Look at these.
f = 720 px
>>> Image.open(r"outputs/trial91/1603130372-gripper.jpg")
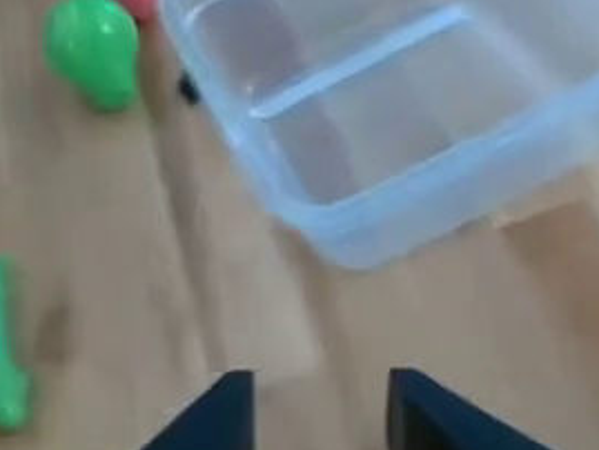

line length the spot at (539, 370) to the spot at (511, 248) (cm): 5.5
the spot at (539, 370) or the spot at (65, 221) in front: spot at (539, 370)
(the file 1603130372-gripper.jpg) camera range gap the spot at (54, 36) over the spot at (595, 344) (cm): 10.3
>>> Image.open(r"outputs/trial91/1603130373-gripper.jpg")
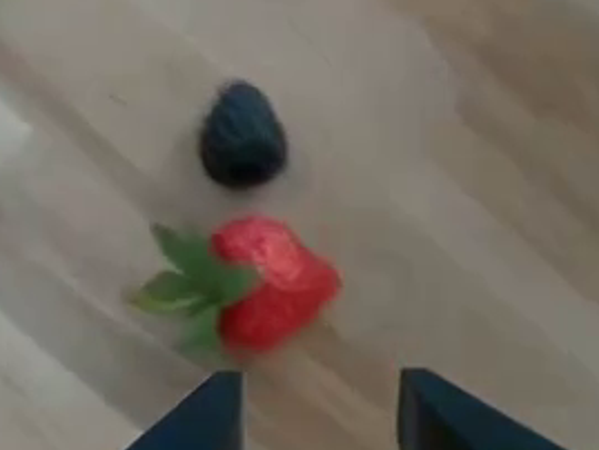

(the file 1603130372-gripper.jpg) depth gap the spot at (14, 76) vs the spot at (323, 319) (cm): 13.5
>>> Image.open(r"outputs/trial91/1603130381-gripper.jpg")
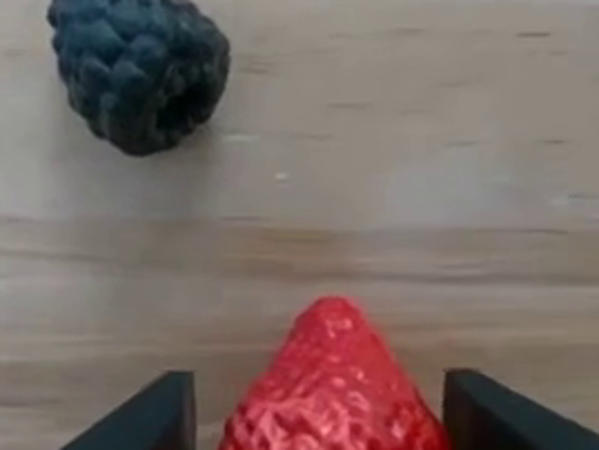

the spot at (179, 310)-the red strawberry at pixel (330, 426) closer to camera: red strawberry at pixel (330, 426)
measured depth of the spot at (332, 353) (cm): 10.1
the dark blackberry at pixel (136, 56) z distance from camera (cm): 9.3
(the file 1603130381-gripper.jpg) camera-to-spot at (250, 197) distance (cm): 11.9
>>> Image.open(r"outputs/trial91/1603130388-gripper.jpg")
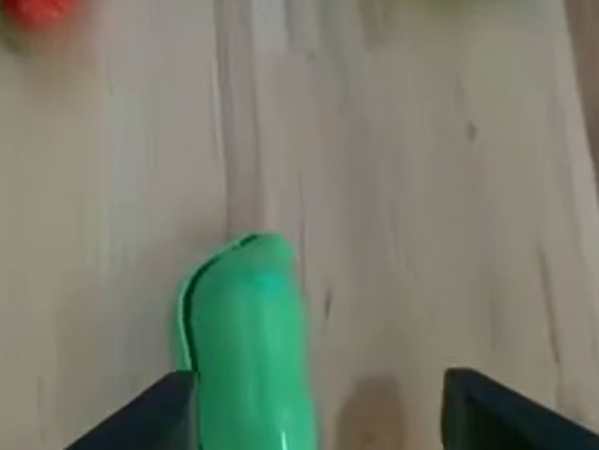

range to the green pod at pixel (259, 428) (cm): 14.9
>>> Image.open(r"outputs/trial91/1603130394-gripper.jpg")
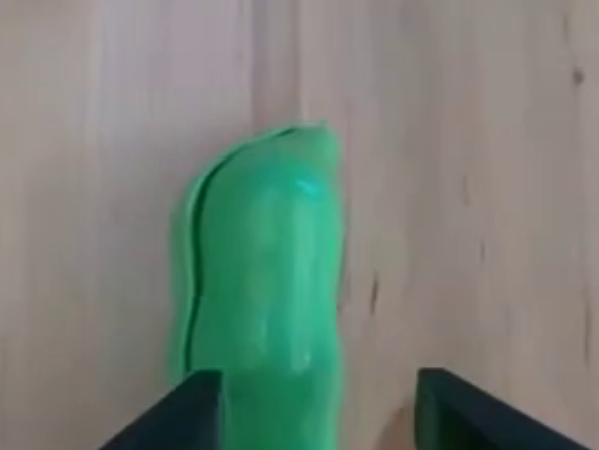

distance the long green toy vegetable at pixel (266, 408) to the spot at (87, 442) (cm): 4.6
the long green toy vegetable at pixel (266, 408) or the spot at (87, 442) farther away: spot at (87, 442)
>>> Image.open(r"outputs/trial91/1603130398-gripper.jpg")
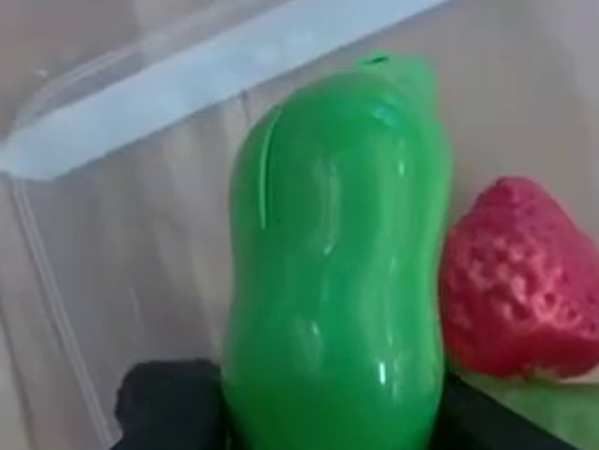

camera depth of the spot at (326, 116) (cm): 9.1
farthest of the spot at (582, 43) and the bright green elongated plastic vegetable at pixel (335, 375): spot at (582, 43)
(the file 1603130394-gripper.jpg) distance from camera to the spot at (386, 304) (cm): 14.5
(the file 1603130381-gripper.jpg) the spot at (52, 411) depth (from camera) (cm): 11.6
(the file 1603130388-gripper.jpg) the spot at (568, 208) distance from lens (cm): 19.5
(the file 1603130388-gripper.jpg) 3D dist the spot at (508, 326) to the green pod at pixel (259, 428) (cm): 7.4
